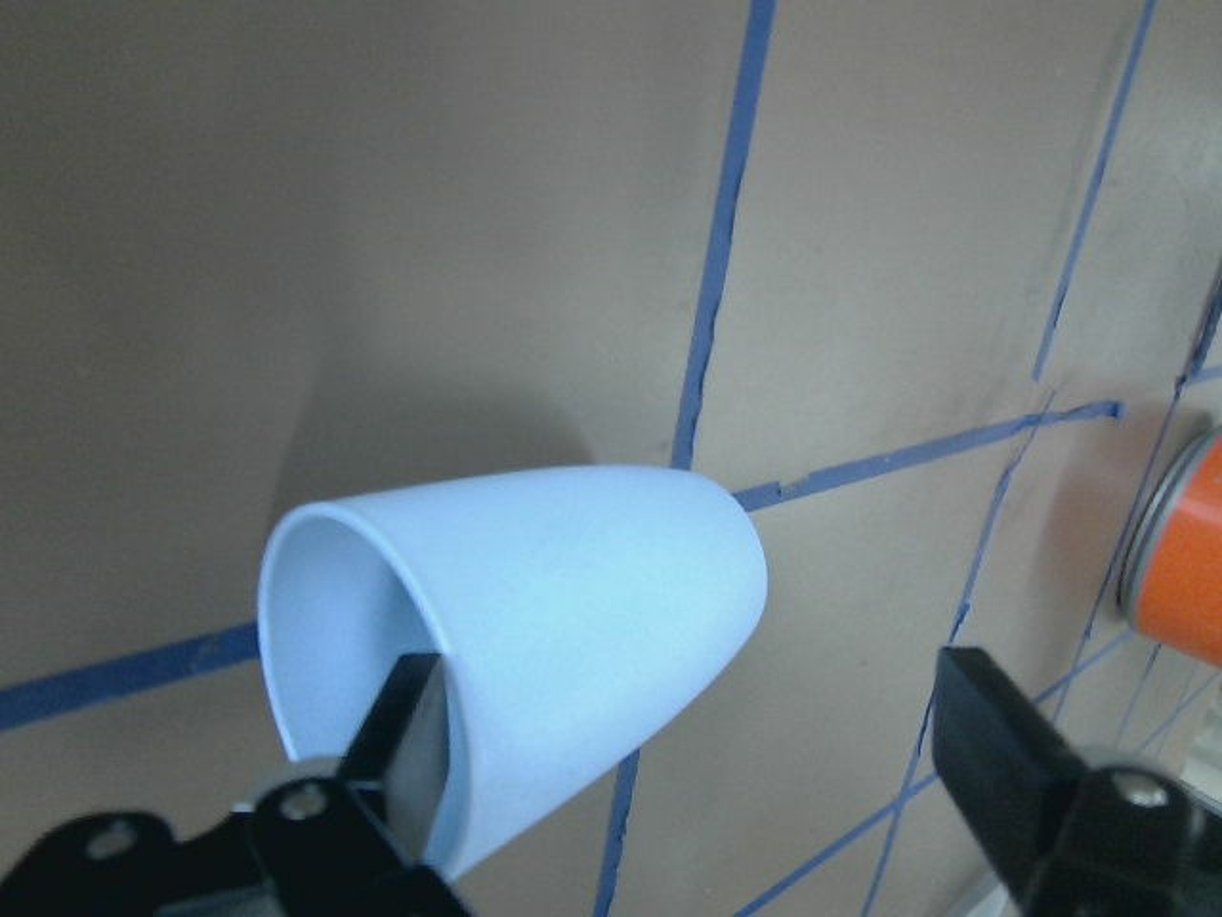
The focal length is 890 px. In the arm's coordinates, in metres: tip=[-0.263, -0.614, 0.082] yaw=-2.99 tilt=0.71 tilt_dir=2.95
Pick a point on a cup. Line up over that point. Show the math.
Cup: at (583, 600)
Where the gripper would land: (618, 619)
Offset right in the picture ≈ -0.006 m
Offset up in the picture ≈ 0.005 m
Picture right, in the arm's axes = (cos(yaw), sin(yaw)) = (cos(-2.99), sin(-2.99)) = (-0.989, -0.151)
Picture up, in the arm's axes = (-sin(yaw), cos(yaw)) = (0.151, -0.989)
Move = offset right × picture right + offset up × picture up = -0.006 × (-0.989, -0.151) + 0.005 × (0.151, -0.989) = (0.007, -0.004) m
New position = tip + move = (-0.263, -0.614) + (0.007, -0.004) = (-0.256, -0.618) m
Distance to move = √(0.007² + (-0.004)²) = 0.008 m
Lined up already (within 0.02 m)? 0.008 < 0.02, so yes
